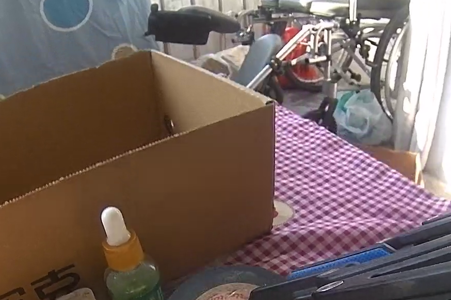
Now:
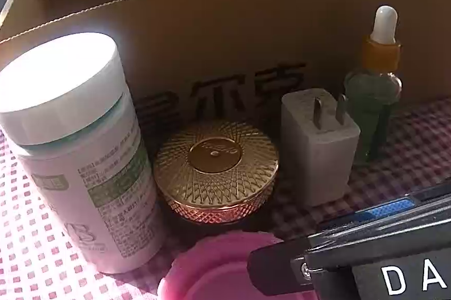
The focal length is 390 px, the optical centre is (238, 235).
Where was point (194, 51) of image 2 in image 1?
out of view
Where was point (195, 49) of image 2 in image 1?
out of view
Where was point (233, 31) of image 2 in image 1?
out of view
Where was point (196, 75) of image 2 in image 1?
out of view
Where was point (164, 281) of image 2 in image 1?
out of view
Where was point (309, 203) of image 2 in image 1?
out of view
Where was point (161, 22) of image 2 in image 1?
out of view
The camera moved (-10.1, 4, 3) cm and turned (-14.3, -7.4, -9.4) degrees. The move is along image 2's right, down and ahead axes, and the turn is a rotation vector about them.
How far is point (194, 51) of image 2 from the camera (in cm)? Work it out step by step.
In image 1: out of view, so can't triangulate
Depth by eye ≈ 16.3 cm
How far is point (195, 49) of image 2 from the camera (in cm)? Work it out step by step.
In image 1: out of view, so can't triangulate
Depth by eye ≈ 16.2 cm
